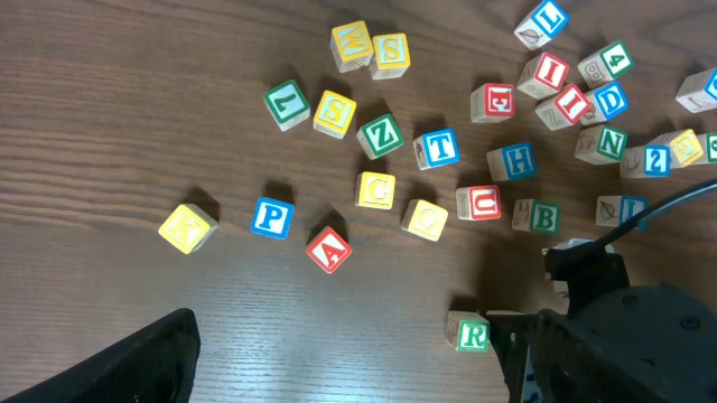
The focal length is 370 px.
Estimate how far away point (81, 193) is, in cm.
31.3
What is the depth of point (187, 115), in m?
0.326
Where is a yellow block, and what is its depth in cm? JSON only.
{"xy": [376, 184], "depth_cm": 31.9}
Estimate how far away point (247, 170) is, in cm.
33.3
